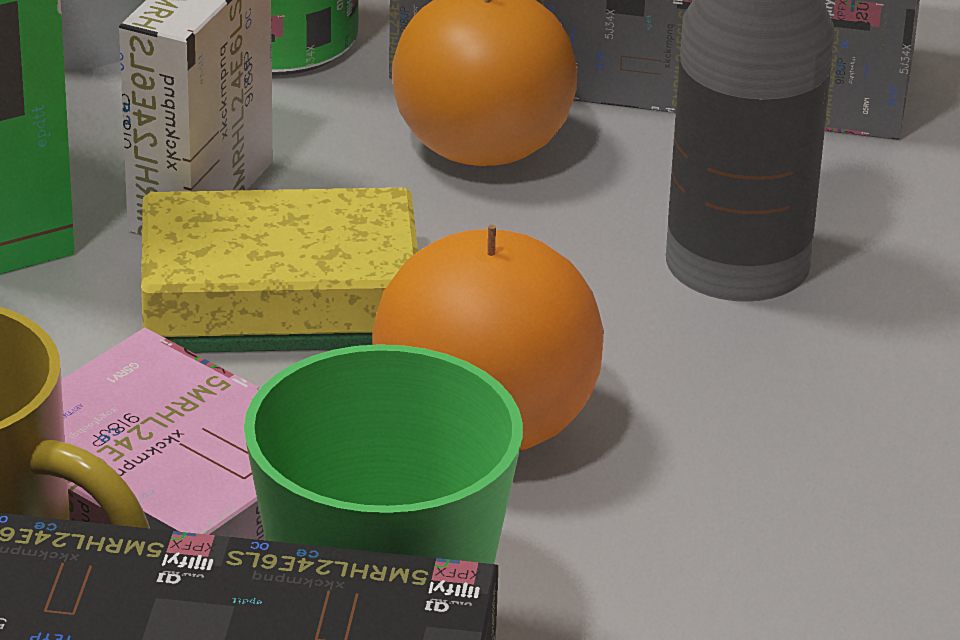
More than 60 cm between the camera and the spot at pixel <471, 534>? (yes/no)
Yes
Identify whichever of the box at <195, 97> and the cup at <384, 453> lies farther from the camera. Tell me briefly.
The box is further away.
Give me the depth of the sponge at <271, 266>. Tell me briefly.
About 107.4 cm.
